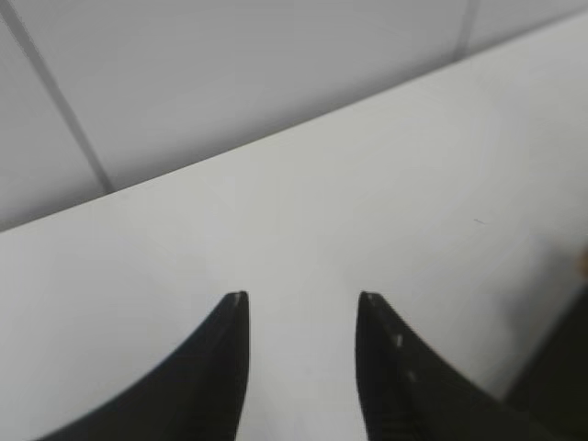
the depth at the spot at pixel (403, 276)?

311 mm

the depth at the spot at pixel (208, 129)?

406 mm

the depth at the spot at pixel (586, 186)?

377 mm

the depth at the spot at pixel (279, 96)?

420 mm

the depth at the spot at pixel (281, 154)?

376 mm

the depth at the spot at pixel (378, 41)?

434 mm

